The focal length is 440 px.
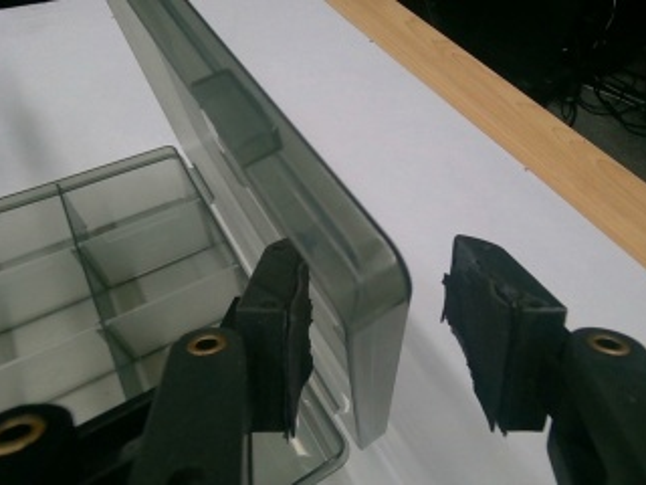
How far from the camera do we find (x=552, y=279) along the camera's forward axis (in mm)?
263

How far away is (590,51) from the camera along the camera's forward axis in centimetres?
147.7

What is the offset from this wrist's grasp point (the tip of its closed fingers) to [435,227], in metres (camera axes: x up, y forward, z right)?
(0.016, 0.173, 0.060)

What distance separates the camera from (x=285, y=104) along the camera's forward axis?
35.6 centimetres

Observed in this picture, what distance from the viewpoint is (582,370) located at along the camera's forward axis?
0.060 meters

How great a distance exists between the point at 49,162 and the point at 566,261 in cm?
35.0

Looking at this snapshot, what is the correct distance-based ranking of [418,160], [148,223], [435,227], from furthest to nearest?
[418,160] → [435,227] → [148,223]

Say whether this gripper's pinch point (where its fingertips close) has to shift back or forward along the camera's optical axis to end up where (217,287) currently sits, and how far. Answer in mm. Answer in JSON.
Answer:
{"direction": "forward", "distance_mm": 104}

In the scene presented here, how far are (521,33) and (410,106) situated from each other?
1253 mm

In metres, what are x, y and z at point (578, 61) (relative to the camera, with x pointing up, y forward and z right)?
(0.626, 1.470, 0.884)

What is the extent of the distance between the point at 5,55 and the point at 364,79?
303 millimetres

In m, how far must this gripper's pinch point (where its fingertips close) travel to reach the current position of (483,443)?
0.146

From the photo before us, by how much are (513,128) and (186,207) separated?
290 mm

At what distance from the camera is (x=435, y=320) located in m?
0.246

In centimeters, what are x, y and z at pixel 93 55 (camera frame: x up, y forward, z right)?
(16.1, 38.5, -19.7)

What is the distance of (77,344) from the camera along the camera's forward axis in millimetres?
193

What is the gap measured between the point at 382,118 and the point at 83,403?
0.276 metres

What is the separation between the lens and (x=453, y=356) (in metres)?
0.233

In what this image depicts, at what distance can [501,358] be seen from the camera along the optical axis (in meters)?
0.074

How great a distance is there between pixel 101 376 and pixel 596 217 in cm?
34.0

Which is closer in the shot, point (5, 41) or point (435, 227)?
point (435, 227)

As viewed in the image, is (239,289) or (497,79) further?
(497,79)

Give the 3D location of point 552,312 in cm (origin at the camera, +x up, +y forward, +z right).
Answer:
(-1.1, 6.9, 3.7)

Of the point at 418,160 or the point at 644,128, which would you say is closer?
the point at 418,160

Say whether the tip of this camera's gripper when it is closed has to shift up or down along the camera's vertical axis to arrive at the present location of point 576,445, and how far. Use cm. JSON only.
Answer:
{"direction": "down", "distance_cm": 2.4}

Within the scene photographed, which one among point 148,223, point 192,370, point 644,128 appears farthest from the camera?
point 644,128

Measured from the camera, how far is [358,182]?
30.7cm
